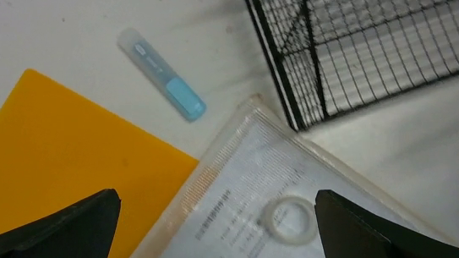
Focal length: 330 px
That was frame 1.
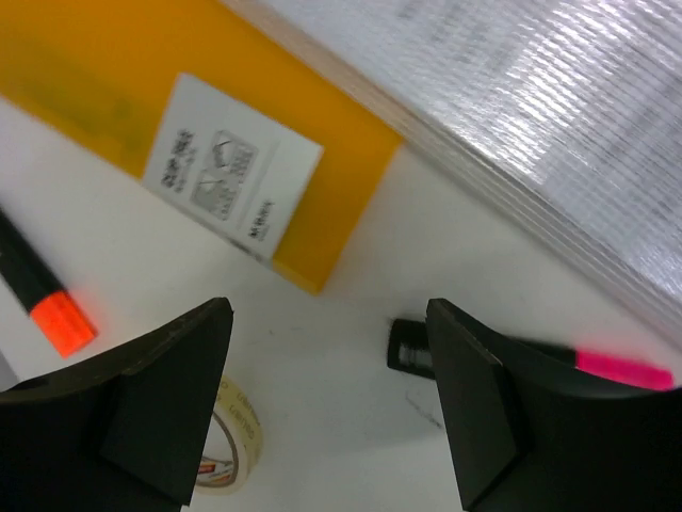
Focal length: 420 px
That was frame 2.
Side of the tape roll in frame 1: right.
